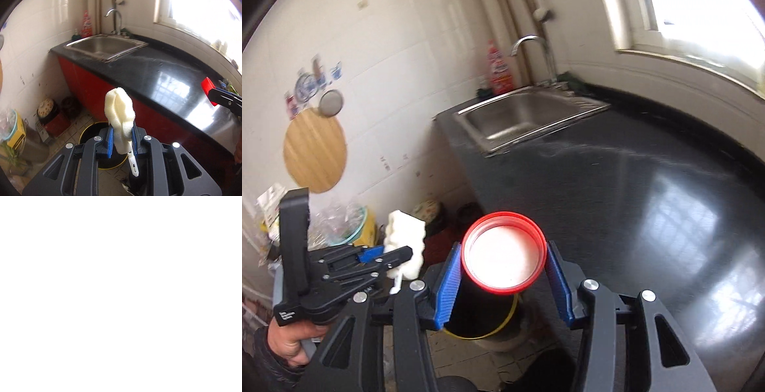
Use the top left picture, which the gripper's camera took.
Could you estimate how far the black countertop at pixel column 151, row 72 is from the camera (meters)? 0.301 m
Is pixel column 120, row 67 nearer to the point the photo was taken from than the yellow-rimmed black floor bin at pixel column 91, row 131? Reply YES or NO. YES
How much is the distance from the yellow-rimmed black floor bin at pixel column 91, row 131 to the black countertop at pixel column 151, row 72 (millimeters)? 432 mm
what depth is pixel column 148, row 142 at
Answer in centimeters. 6.6 cm
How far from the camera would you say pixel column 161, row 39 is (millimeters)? 515 mm
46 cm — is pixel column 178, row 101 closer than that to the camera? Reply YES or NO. YES
